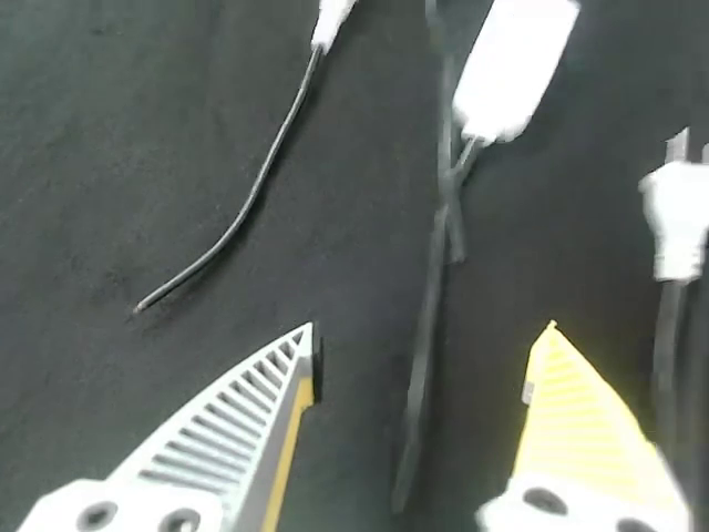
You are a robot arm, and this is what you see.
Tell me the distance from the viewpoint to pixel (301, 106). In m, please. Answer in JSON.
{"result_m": 0.207}
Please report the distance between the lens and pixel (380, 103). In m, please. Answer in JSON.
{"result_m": 0.206}
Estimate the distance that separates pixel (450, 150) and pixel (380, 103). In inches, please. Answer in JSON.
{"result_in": 1.4}
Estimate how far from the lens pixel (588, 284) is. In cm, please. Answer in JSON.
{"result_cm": 17.7}
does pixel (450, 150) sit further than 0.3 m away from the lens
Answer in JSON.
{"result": false}
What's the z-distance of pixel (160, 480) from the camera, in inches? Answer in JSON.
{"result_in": 3.2}
